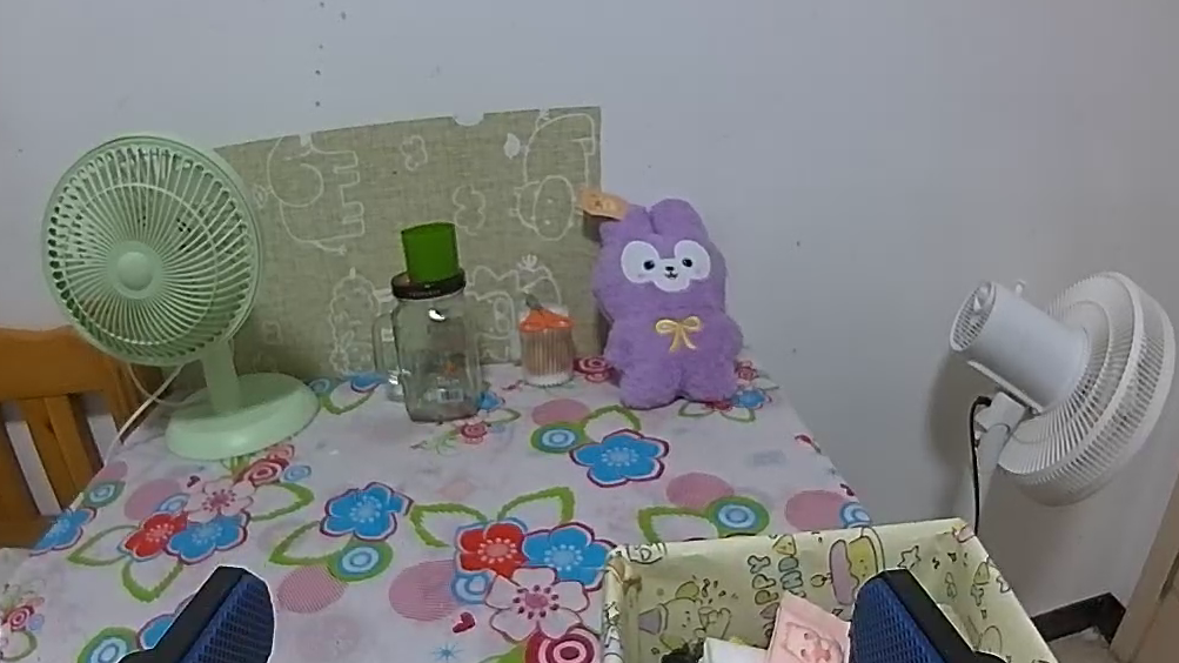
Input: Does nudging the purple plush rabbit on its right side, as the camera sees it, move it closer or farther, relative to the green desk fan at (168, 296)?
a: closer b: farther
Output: a
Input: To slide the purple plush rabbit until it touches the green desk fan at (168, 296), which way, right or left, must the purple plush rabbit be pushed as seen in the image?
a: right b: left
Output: b
